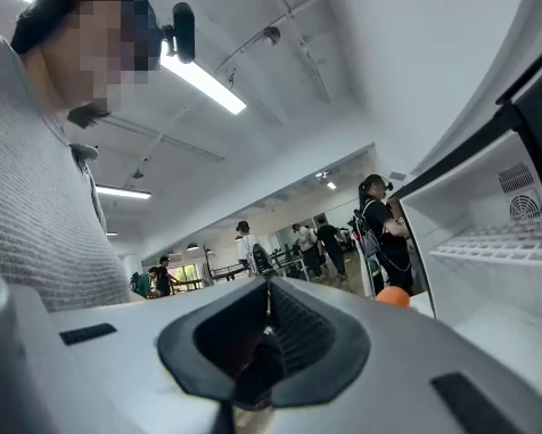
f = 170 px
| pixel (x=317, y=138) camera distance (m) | 2.5 |
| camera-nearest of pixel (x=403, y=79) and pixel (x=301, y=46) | pixel (x=403, y=79) |
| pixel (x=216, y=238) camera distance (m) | 4.5 |
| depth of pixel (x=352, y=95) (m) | 2.2 |
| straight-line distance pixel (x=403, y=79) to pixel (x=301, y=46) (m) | 1.1 |
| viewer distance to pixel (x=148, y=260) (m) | 4.6 |
